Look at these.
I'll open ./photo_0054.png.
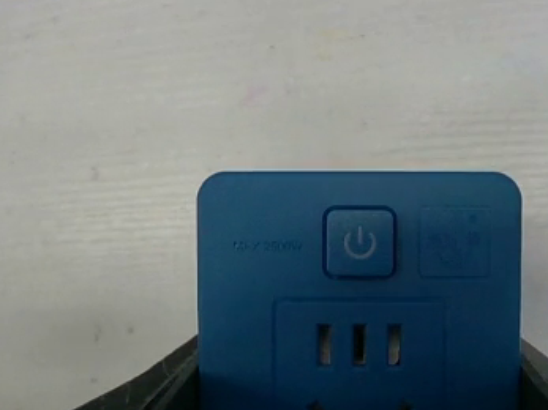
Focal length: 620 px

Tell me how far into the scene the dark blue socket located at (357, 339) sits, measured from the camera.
approx. 0.11 meters
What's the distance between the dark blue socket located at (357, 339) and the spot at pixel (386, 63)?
approx. 0.15 meters
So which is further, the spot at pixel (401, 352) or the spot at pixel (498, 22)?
the spot at pixel (498, 22)
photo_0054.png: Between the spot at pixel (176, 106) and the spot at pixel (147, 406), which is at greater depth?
the spot at pixel (176, 106)
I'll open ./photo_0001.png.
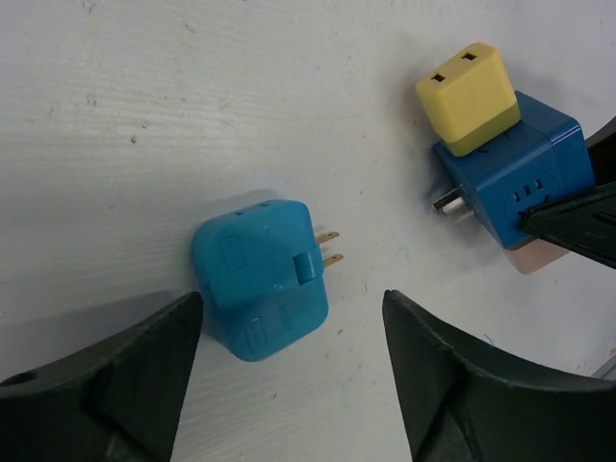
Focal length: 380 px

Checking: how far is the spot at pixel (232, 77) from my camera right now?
approx. 0.16 meters
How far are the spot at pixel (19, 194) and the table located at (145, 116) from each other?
approx. 0.05 meters
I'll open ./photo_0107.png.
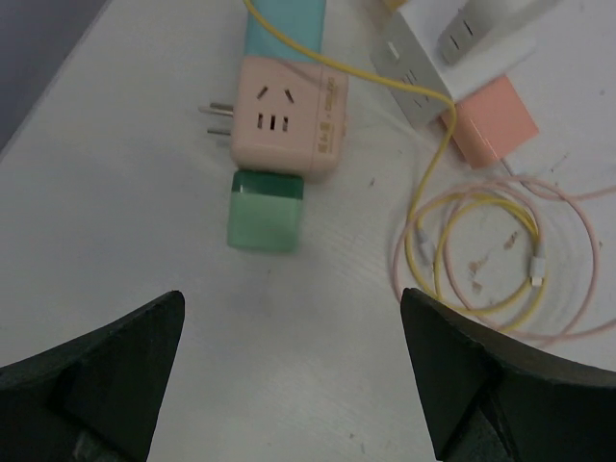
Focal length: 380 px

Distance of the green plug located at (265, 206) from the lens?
approx. 0.21 meters
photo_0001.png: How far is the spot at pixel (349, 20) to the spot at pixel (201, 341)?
approx. 0.17 meters
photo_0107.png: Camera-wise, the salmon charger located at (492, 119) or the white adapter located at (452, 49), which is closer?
the white adapter
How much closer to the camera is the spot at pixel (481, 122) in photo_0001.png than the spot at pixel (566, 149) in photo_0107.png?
0.06 meters
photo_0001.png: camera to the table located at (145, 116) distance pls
approx. 0.14 meters
